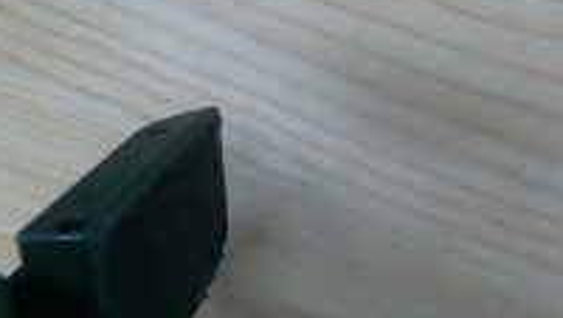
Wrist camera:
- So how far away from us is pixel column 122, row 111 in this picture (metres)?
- Maybe 0.126 m.
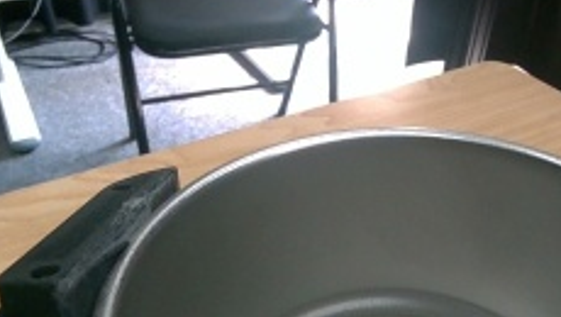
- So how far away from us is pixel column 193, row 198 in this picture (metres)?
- Maybe 0.081 m.
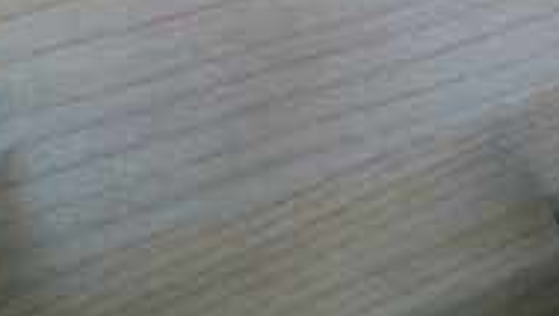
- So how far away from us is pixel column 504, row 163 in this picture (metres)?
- Maybe 0.110 m.
